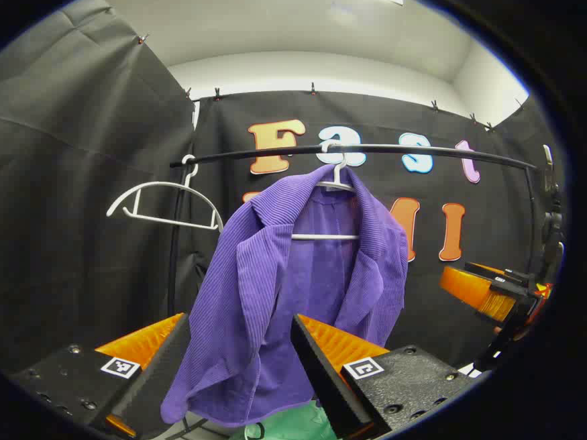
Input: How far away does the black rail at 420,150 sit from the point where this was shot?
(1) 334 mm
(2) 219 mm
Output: (1) 334 mm
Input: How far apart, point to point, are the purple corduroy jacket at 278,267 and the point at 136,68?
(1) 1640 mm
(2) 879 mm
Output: (2) 879 mm
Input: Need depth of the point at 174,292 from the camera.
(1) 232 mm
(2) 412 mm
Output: (2) 412 mm
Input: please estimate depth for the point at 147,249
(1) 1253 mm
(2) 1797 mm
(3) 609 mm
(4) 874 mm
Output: (3) 609 mm
